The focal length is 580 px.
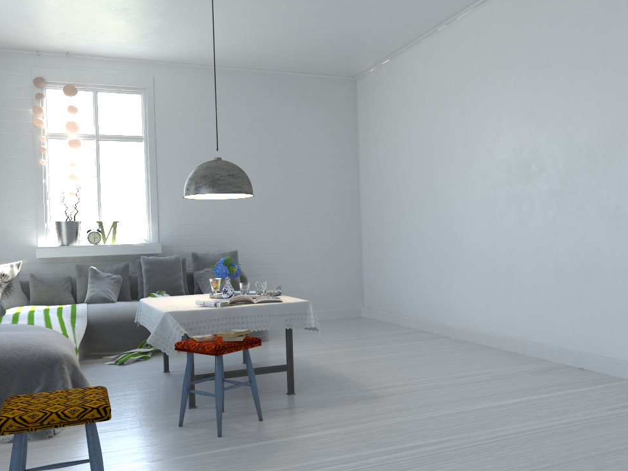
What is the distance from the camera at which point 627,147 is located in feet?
15.1

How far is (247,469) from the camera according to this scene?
9.86ft

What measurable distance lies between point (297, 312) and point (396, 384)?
1019 millimetres

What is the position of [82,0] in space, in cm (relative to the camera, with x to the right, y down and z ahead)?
(-233, -236, 579)

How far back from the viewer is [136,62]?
770 cm

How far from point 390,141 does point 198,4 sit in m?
3.21

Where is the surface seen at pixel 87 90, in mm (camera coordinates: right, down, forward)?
(-2958, -1889, 7509)

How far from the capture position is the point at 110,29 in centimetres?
659

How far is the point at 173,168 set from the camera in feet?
25.8

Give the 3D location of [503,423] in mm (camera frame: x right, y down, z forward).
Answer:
(1193, 1181, 3620)

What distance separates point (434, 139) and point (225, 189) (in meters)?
3.35

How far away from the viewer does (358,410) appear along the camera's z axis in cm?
398

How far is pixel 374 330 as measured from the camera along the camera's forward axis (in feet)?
24.5

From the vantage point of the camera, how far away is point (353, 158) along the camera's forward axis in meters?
8.91

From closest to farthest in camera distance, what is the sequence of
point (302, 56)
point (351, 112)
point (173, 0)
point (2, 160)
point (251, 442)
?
point (251, 442) → point (173, 0) → point (2, 160) → point (302, 56) → point (351, 112)

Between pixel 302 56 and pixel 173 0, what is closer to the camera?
pixel 173 0

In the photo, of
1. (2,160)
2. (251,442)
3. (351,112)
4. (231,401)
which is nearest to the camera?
(251,442)

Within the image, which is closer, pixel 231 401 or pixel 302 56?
pixel 231 401

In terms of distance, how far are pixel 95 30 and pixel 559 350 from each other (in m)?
5.99

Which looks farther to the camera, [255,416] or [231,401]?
[231,401]

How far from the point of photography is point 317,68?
8369 mm

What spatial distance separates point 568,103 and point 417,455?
11.6 feet

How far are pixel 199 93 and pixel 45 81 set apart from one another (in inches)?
76.7
